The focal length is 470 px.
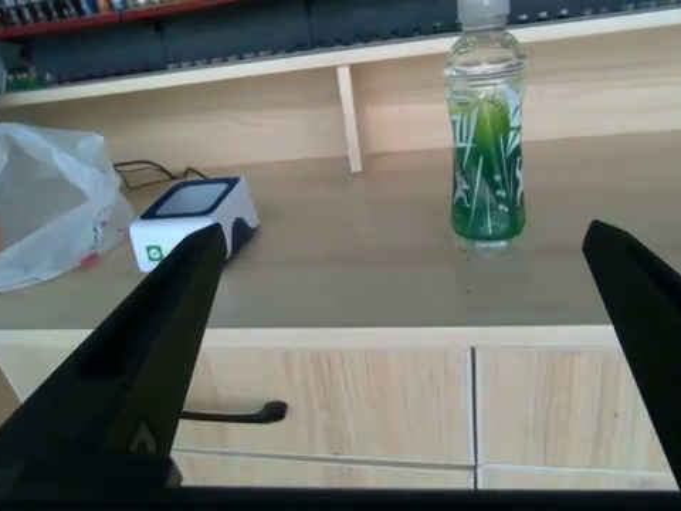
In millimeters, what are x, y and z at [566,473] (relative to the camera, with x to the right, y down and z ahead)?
(208, 201, 409)

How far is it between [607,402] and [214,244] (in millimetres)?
370

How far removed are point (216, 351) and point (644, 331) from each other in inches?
14.32

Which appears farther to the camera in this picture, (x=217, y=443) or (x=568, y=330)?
(x=217, y=443)

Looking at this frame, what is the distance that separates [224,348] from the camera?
0.401 meters

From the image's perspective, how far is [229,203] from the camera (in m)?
0.502

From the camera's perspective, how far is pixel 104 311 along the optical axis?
0.450 meters

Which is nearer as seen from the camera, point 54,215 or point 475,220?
point 475,220

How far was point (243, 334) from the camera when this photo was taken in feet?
1.272

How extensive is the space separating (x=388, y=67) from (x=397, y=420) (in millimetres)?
535

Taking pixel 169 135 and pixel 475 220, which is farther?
pixel 169 135

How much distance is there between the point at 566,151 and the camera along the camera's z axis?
26.28 inches

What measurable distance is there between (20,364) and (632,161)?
29.63 inches

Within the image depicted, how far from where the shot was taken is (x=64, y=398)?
0.239 ft

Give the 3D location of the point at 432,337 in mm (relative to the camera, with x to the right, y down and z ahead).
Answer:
(71, 63, 352)

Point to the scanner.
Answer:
(195,222)

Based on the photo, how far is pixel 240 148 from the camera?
852mm

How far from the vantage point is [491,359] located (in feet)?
1.173

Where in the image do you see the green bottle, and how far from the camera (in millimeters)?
(485,135), 379 millimeters
